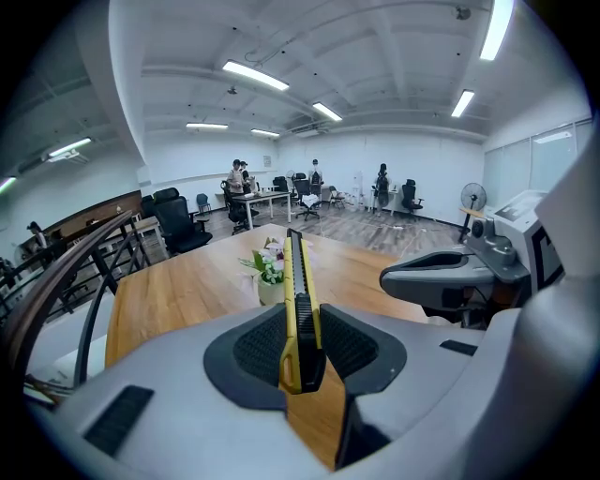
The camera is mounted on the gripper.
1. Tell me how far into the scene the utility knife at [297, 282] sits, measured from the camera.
About 0.12 meters.
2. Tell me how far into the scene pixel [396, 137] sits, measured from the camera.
About 3.44 meters.
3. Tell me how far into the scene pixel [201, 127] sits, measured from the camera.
About 3.54 meters.
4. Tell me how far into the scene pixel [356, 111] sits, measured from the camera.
About 3.38 meters.
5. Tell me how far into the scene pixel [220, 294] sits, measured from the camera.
About 0.40 meters.
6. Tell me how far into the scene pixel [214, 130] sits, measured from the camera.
About 3.92 meters.
